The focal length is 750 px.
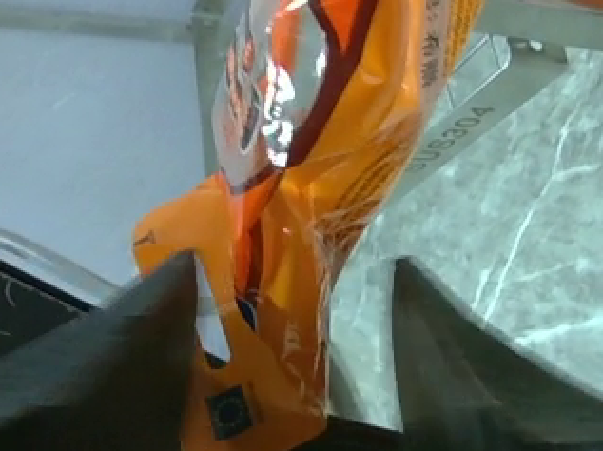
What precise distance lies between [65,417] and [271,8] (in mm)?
68

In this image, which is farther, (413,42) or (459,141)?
(459,141)

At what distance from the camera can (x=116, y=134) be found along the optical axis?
0.707 meters

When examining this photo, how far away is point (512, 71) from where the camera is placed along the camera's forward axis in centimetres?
28.6

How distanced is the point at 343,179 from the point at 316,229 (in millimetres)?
10

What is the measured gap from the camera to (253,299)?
5.18 inches

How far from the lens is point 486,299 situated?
41.2cm

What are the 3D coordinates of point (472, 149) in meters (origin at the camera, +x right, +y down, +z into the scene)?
(0.097, -0.043, 0.418)

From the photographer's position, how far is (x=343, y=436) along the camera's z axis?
0.139m

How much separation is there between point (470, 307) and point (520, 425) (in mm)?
367

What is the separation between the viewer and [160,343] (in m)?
0.120

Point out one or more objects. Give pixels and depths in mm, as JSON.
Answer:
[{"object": "orange razor pack", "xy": [350, 12], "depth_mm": 100}]

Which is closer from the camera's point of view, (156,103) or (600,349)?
(600,349)

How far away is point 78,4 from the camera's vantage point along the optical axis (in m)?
0.661

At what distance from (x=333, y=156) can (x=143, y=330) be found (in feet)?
0.127

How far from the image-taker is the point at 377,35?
102mm

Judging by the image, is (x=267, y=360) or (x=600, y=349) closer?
(x=267, y=360)

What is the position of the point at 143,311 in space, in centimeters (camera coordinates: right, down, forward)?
(-2.3, 1.3, 11.2)
